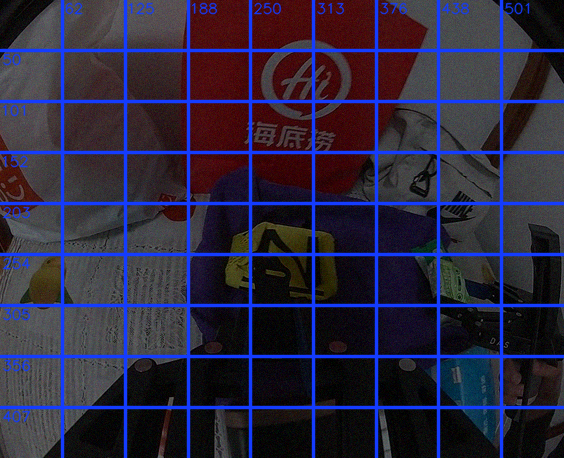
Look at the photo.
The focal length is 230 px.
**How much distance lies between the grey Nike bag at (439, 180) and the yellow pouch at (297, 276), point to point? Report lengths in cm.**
Around 26.1 cm.

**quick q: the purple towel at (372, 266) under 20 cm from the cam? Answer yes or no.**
No.

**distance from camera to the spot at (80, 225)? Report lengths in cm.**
Around 15.8 cm.

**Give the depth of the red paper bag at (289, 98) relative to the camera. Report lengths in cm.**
Around 19.4 cm.

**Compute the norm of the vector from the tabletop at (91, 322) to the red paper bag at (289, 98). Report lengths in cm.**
Around 28.0 cm.

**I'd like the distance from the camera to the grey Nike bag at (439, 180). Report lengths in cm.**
Around 28.0 cm.

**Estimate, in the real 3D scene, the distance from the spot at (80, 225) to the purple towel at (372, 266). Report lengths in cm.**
Around 32.7 cm.

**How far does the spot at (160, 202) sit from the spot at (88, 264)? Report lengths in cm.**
Around 10.9 cm.

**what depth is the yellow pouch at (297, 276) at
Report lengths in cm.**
Around 21.0 cm.

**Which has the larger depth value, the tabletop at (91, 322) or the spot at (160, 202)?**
The spot at (160, 202).

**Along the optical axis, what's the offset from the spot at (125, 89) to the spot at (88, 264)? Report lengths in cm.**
Around 3.5 cm.

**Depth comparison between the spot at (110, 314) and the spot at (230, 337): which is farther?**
The spot at (110, 314).

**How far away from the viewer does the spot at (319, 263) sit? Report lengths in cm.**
Around 21.8 cm.

